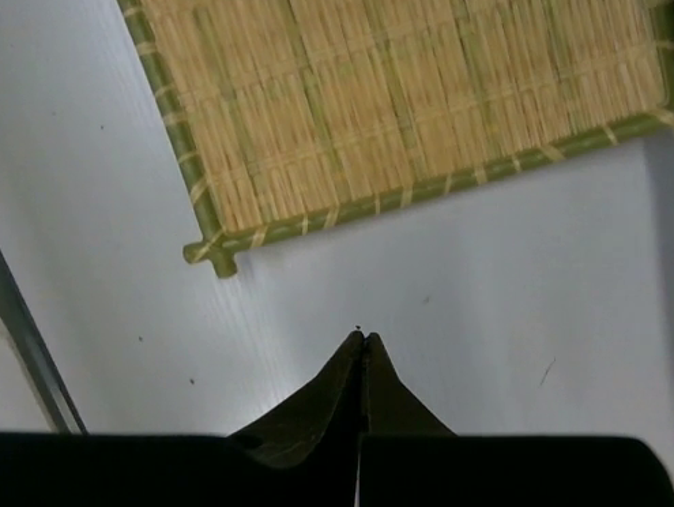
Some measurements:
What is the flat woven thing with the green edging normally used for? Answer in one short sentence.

It looks like a placemat or tray, normally used for setting food or dishes on.

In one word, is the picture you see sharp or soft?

Soft

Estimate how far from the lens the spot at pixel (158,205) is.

Looks like 26.0 cm.

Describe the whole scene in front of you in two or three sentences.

A woven, straw-coloured mat or tray with green edging lies at an angle on a pale, smooth surface marked with a few small dark specks. The dark, pointed tips of a gripper reach in from the bottom of the view. A dark strip runs diagonally along the lower left edge.

